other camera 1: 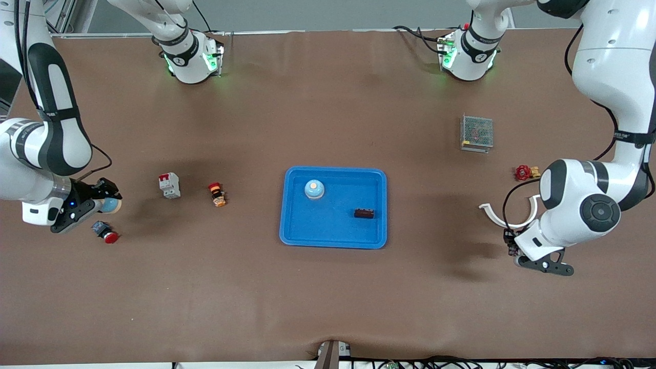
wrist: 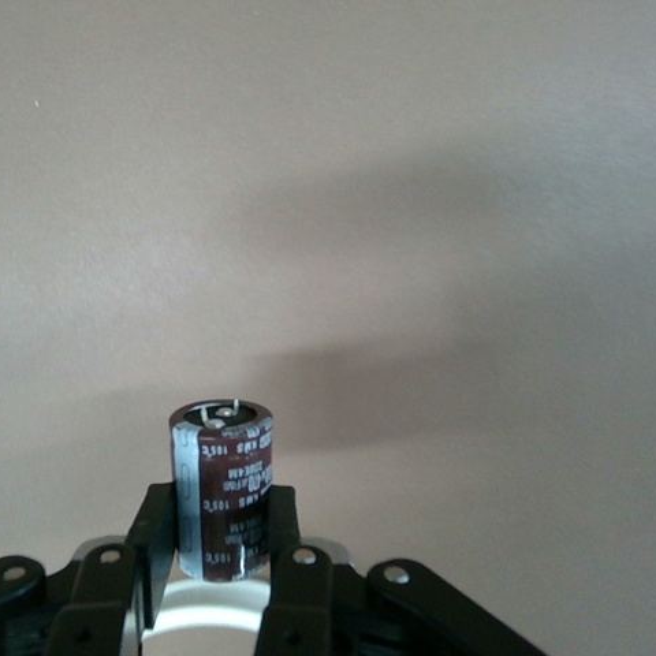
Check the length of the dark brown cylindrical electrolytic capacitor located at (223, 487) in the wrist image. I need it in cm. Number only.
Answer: 5.0
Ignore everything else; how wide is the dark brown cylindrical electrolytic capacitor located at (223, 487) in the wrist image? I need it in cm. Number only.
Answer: 2.6
